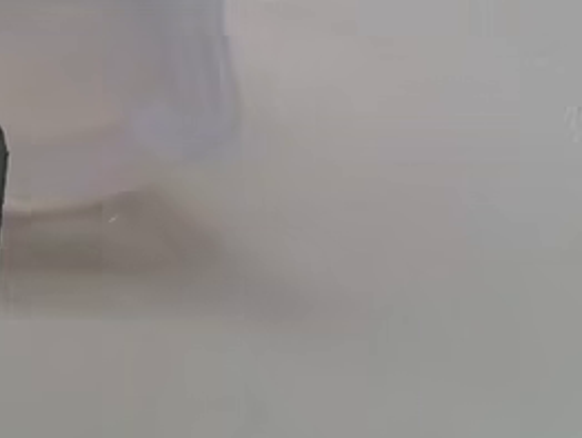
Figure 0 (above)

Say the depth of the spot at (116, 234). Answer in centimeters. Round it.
17
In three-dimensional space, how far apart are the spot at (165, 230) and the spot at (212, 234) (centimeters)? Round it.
1
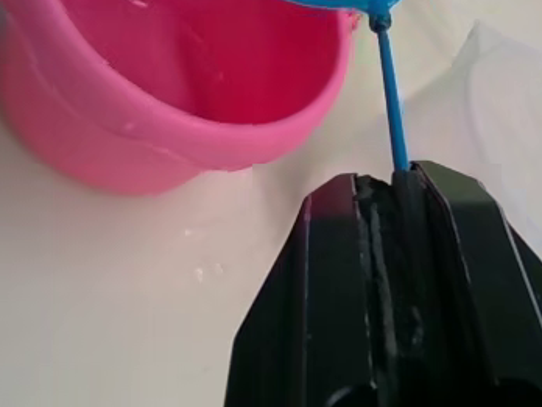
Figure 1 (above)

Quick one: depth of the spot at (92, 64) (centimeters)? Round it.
16
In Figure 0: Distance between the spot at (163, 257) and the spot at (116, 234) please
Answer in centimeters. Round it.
1
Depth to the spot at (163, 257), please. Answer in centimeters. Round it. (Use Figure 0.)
17
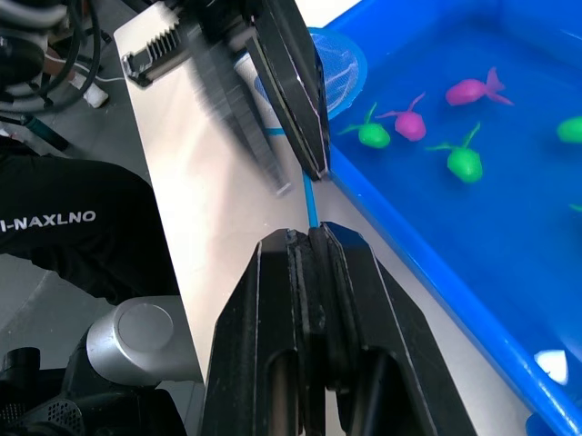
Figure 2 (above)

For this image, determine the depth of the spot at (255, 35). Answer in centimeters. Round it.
12
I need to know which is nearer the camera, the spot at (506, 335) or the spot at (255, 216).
spot at (506, 335)
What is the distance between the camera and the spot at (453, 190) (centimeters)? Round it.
22
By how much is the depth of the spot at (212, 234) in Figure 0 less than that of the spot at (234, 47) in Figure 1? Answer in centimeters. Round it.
8
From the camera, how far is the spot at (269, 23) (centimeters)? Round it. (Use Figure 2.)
12
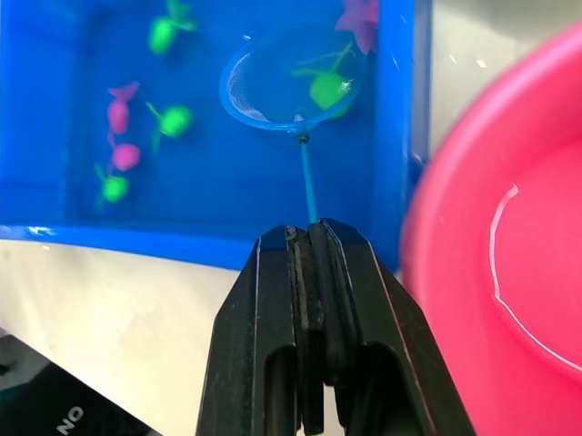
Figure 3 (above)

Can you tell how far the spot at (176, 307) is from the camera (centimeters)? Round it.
24
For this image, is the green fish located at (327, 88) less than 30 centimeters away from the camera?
yes
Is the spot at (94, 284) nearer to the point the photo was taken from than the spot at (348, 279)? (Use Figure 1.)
no
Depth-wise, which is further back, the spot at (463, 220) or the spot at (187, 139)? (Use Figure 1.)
spot at (187, 139)
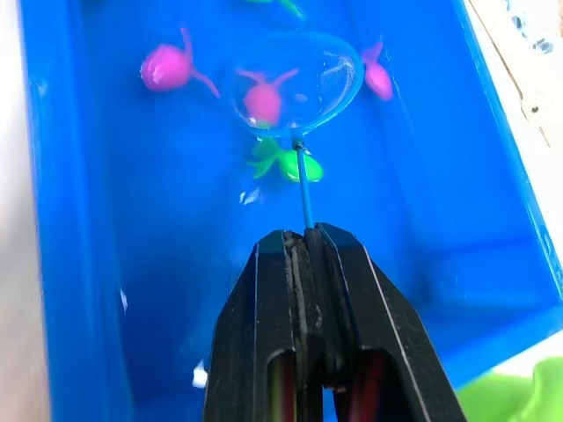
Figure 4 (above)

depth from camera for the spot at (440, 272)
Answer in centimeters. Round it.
19
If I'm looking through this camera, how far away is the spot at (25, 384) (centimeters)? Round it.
12
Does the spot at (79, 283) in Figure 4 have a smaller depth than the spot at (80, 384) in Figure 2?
yes
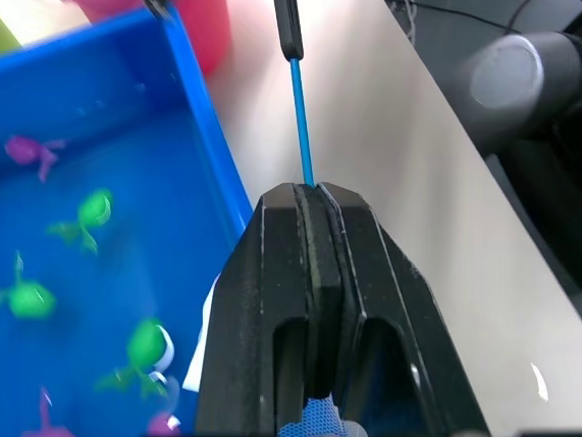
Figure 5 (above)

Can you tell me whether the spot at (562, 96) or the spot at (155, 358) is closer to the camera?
spot at (155, 358)
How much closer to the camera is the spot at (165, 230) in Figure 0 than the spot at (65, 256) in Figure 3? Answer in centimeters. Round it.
16
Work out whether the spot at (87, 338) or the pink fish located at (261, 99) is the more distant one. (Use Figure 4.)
pink fish located at (261, 99)
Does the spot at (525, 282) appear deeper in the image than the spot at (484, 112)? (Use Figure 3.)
yes
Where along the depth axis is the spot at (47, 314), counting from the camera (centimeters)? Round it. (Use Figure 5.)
22
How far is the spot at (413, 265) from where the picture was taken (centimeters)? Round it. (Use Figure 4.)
20
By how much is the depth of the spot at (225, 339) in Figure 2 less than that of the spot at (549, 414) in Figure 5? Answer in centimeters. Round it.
13
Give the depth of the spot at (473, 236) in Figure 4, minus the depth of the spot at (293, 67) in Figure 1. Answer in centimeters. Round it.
-5
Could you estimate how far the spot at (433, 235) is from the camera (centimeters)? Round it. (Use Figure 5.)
24
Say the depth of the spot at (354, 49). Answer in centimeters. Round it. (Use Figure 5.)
32
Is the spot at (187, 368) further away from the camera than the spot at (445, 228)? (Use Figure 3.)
yes
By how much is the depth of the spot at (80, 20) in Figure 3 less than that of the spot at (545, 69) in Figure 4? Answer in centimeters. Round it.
6
